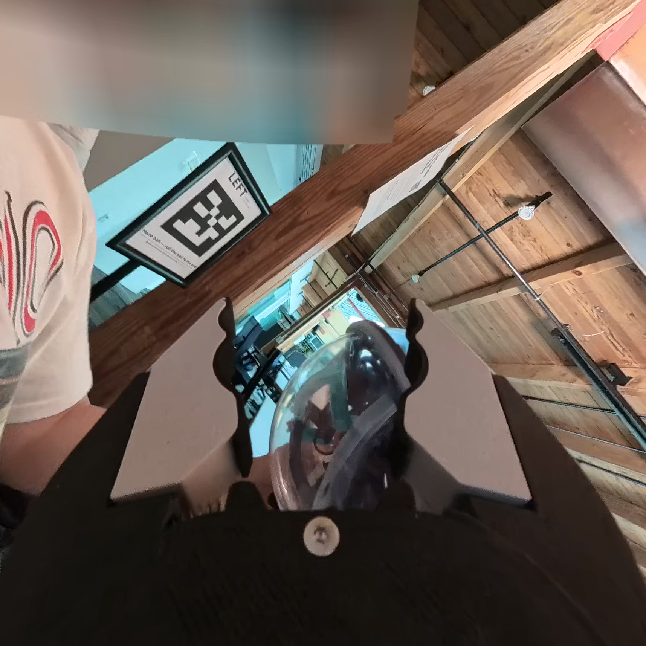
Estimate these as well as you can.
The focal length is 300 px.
Prompt: Estimate how far from the lens the ball at (331,413) is. Tell me briefly.
Response: Roughly 146 millimeters from the viewpoint.

Prompt: please estimate depth for the thick beam at (390,159)
Tell me briefly.
Response: 953 millimeters.

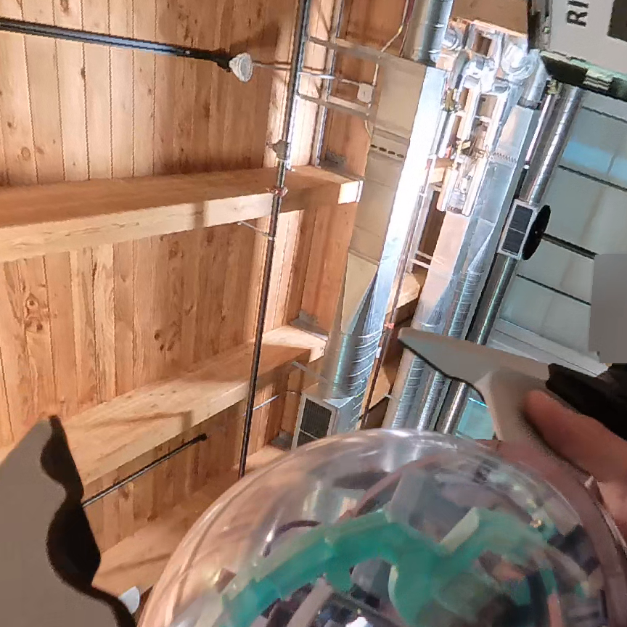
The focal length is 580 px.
Prompt: Estimate how far from the lens the spot at (558,30) is. Tell me briefly.
Response: Roughly 633 millimeters from the viewpoint.

Prompt: please estimate depth for the spot at (443,23)
Tell me briefly.
Response: 3661 millimeters.

